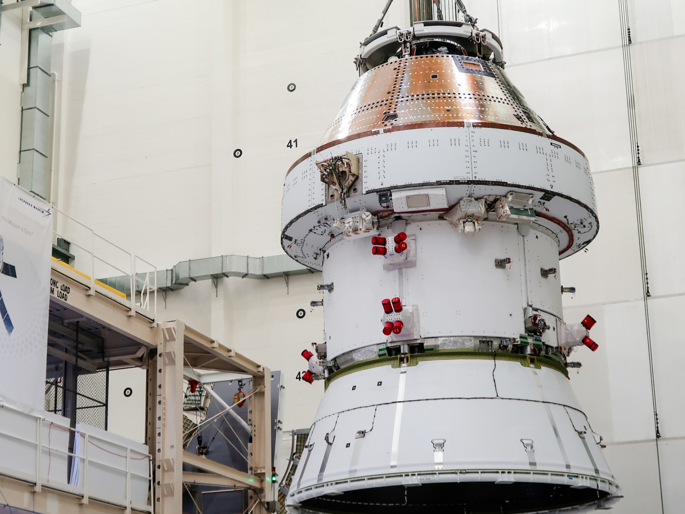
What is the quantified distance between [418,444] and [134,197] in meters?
18.0

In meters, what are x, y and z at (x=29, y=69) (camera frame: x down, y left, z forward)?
(-5.24, 8.73, 29.38)

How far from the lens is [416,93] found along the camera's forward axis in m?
14.4

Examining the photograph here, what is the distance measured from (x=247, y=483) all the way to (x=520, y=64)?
12.7m

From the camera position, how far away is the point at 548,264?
47.5 feet

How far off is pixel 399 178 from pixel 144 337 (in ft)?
27.6

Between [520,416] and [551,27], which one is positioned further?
[551,27]

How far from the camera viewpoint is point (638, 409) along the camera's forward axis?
944 inches

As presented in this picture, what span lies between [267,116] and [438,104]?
1497 cm

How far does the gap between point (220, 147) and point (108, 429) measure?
8014 mm

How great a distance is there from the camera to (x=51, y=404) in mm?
21844

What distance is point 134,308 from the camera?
1968 centimetres

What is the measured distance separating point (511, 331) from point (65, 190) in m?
19.2

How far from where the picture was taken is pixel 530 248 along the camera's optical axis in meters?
14.2

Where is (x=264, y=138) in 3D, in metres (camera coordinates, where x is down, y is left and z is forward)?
(-3.16, 2.09, 28.38)

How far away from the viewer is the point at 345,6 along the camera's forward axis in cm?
2875

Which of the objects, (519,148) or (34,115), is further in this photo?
(34,115)

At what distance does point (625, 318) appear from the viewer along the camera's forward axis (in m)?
24.7

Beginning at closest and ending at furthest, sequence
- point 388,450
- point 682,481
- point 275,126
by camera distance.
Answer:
point 388,450 < point 682,481 < point 275,126

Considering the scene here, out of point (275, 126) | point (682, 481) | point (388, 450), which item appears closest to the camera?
point (388, 450)

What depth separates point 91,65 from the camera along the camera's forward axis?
30.5 meters

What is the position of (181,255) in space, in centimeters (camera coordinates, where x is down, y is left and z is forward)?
(-5, 428, 2811)

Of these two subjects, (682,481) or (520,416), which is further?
(682,481)
